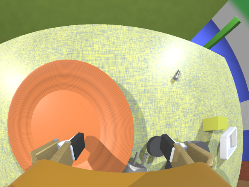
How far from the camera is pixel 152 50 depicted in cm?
20.3

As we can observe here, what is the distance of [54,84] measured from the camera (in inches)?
5.29

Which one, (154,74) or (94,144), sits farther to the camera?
(154,74)

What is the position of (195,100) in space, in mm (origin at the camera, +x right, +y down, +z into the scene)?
(152, 15, 191)

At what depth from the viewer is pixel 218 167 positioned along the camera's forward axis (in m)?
0.155

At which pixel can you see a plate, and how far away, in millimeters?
[70, 111], 133 millimeters

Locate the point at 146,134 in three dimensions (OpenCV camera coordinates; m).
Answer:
(0.033, 0.062, 0.149)

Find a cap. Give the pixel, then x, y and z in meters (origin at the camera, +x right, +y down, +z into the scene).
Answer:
[154, 146], at (0.043, 0.076, 0.134)

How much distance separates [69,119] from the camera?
129mm

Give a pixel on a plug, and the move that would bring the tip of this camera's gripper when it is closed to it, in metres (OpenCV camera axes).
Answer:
(136, 167), offset (0.018, 0.033, -0.008)

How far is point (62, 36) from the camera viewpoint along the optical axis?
0.558 feet

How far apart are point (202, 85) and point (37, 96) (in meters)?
0.336

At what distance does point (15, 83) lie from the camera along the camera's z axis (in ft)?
0.400

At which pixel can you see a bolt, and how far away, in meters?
[176, 76], 0.184 meters

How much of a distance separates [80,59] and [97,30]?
0.275 feet

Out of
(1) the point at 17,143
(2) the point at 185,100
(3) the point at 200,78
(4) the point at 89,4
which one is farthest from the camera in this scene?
(4) the point at 89,4

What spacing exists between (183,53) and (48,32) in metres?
0.331

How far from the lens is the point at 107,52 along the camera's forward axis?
0.584 feet

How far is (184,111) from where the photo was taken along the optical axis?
0.176 meters

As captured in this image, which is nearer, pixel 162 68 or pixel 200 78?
pixel 162 68

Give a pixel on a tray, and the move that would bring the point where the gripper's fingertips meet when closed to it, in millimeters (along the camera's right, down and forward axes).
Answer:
(230, 143), offset (334, 95, 64)

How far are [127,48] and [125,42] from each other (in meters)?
0.016

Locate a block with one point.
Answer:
[214,123]
